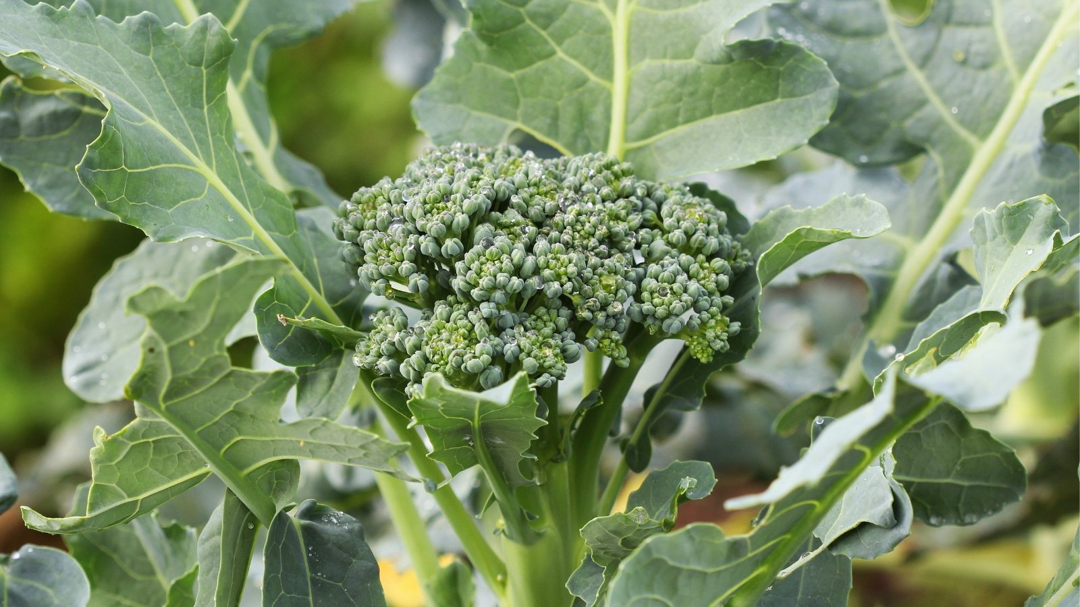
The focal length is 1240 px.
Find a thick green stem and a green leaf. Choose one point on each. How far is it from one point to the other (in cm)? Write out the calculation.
Thick green stem: at (440, 496), depth ≈ 37.3 cm
Green leaf: at (780, 522), depth ≈ 30.1 cm
Gap across the image ≈ 8.9 cm
Depth gap = 37.3 - 30.1 = 7.2 cm
Straight-line distance = √(gap across the image² + depth gap²) = √(8.9² + 7.2²) = 11.4 cm
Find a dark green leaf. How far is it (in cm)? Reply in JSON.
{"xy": [122, 330], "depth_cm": 45.9}
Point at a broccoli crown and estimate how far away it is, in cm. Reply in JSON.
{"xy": [532, 264], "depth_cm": 32.1}
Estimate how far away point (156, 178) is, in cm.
33.1
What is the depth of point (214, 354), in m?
0.297
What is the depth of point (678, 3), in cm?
39.7
